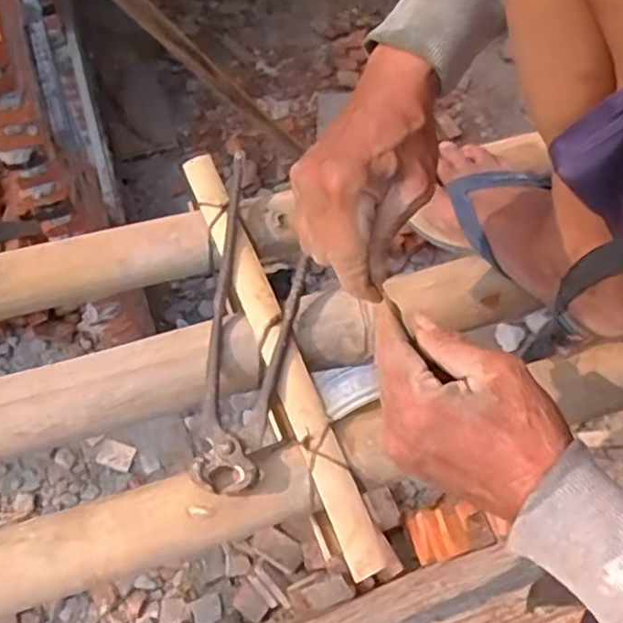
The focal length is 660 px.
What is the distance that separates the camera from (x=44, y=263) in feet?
2.000

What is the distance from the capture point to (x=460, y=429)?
1.161 feet

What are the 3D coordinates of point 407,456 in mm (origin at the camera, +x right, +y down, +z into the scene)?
(52, 79, 373)

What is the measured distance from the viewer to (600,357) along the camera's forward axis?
620mm

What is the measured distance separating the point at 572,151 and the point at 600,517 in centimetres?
18.6

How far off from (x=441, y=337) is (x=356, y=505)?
19.7 cm

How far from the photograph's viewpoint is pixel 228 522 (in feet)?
1.759

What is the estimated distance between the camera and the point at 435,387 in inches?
14.42

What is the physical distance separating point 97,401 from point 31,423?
0.055 m

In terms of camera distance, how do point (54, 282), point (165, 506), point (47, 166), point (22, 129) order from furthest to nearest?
1. point (47, 166)
2. point (22, 129)
3. point (54, 282)
4. point (165, 506)

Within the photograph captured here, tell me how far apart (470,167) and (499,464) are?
0.377 metres

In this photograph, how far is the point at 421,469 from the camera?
0.375 m

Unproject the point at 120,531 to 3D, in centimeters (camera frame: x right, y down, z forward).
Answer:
(-14.6, 16.6, 51.4)

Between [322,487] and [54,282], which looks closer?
[322,487]

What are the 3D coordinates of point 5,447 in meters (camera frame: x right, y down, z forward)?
(-0.251, 0.111, 0.544)

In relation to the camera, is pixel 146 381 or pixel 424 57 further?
pixel 146 381

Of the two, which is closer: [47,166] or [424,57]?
[424,57]

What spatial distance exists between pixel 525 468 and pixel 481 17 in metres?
0.277

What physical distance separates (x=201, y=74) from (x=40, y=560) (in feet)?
7.247

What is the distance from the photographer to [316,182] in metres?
0.398

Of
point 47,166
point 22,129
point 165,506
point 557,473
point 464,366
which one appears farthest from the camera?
point 47,166

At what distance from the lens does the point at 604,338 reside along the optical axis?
24.77 inches

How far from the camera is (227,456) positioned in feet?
1.741
